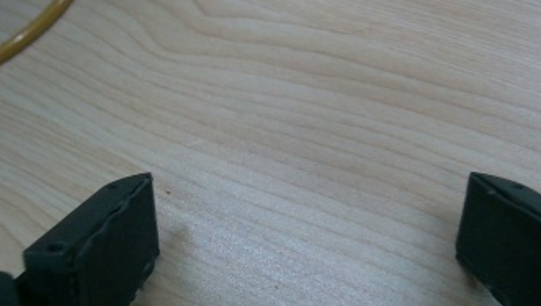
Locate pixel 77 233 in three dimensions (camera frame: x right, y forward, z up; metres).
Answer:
(-0.034, 0.062, -0.014)

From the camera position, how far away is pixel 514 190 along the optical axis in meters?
0.073

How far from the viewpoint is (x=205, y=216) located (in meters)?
0.109

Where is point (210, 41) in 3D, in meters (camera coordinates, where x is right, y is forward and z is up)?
(-0.025, 0.147, 0.045)

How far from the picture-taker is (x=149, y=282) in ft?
0.327

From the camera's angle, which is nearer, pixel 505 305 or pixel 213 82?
pixel 505 305

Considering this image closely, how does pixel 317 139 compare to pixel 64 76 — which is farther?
pixel 64 76

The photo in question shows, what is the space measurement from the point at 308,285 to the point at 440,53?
0.333 ft

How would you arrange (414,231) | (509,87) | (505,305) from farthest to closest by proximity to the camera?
(509,87), (414,231), (505,305)

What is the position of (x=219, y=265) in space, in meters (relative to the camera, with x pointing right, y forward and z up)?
(-0.015, 0.101, -0.032)

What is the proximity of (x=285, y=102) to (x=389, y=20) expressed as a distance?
0.197 ft

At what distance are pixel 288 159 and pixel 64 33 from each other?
0.114 meters

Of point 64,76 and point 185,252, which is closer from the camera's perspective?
point 185,252

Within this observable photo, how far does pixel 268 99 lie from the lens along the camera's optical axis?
0.130m

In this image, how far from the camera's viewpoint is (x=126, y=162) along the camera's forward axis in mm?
120

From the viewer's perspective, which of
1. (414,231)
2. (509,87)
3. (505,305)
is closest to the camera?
(505,305)

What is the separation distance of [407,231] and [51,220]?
109 mm

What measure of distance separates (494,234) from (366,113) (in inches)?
2.41

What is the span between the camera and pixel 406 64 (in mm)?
135

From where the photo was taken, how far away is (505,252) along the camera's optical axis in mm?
71

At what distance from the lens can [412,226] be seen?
104 mm

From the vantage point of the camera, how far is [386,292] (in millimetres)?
95

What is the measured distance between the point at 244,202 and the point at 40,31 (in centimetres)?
12.0
